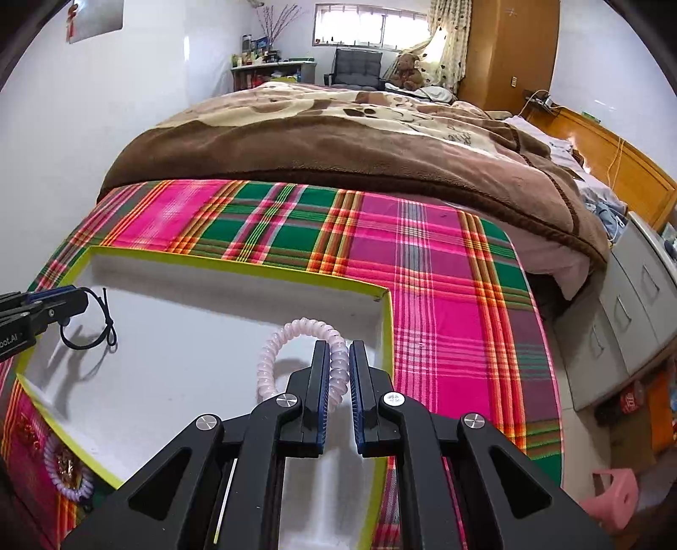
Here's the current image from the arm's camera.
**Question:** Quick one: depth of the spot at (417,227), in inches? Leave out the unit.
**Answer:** 9.9

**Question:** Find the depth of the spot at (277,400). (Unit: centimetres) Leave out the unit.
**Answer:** 7.6

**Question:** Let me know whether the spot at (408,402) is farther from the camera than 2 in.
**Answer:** Yes.

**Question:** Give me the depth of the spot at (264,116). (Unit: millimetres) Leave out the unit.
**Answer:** 662

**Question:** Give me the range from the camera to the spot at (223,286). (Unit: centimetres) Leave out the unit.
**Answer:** 17.0

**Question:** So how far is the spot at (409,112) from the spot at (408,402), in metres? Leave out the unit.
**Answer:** 1.046

